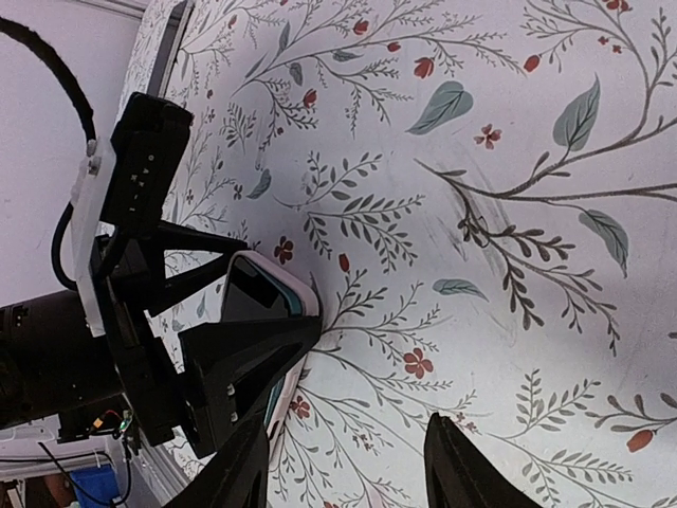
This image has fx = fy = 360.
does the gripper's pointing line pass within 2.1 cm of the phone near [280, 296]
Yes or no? no
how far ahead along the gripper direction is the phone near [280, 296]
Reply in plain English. Depth-wise, along the approach, the phone near [280, 296] lies in front of the fingers by 10.2 cm.
